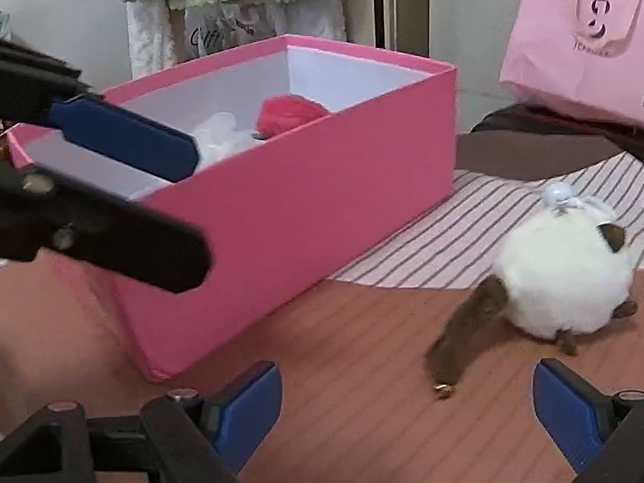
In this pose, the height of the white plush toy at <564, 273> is 0.068 m.
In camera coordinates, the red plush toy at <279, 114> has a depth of 0.383 m.
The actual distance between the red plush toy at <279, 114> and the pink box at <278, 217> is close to 0.114 m.
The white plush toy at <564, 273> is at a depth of 0.284 m.
